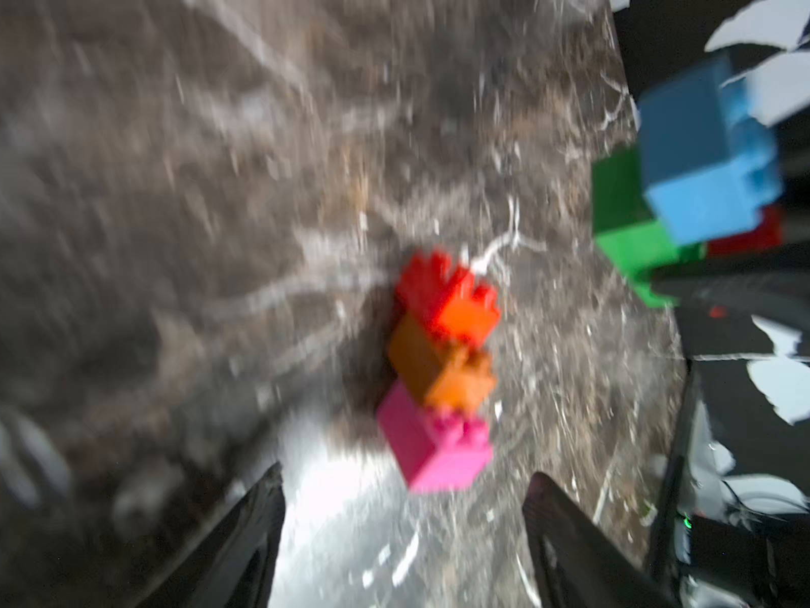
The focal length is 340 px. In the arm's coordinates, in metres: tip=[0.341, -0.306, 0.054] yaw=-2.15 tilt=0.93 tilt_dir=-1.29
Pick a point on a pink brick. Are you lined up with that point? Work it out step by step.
Pink brick: at (442, 446)
Where the gripper would land if it went straight down: (328, 459)
Error right in the image ≈ 0.023 m
Error up in the image ≈ 0.007 m
Image right, in the arm's axes = (cos(yaw), sin(yaw)) = (cos(-2.15), sin(-2.15)) = (-0.547, -0.837)
Image up, in the arm's axes = (-sin(yaw), cos(yaw)) = (0.837, -0.547)
Move = error right × image right + error up × image up = 0.023 × (-0.547, -0.837) + 0.007 × (0.837, -0.547) = (-0.007, -0.023) m
Target = tip + move = (0.341, -0.306) + (-0.007, -0.023) = (0.334, -0.329) m
Length of the move = √((-0.007)² + (-0.023)²) = 0.024 m
Lined up (within 0.02 m)? 0.024 ≥ 0.02, so no
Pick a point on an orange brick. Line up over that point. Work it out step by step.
Orange brick: at (448, 378)
Where the gripper would land if it went straight down: (328, 459)
Error right in the image ≈ 0.028 m
Error up in the image ≈ 0.027 m
Image right, in the arm's axes = (cos(yaw), sin(yaw)) = (cos(-2.15), sin(-2.15)) = (-0.547, -0.837)
Image up, in the arm's axes = (-sin(yaw), cos(yaw)) = (0.837, -0.547)
Move = error right × image right + error up × image up = 0.028 × (-0.547, -0.837) + 0.027 × (0.837, -0.547) = (0.007, -0.038) m
Target = tip + move = (0.341, -0.306) + (0.007, -0.038) = (0.348, -0.344) m
Length of the move = √(0.007² + (-0.038)²) = 0.039 m
Already lined up (within 0.02 m)? 0.039 ≥ 0.02, so no
